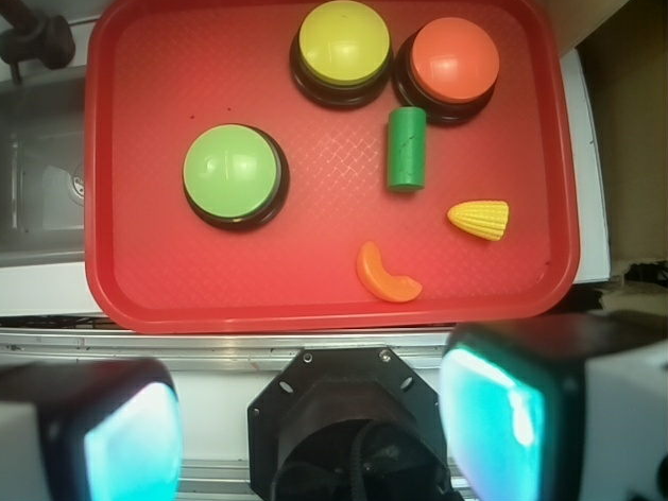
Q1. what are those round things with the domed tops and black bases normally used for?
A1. they're buttons you press, usually to make a sound or send a signal.

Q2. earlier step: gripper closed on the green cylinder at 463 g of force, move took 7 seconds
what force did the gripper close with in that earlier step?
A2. it closed with 463 g of force.

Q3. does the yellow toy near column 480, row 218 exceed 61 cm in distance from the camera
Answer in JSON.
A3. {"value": false}

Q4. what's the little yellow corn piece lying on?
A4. the corn piece is lying on a red tray.

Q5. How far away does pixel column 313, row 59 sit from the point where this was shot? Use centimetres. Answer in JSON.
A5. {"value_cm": 27.1}

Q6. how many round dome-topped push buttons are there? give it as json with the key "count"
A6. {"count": 3}

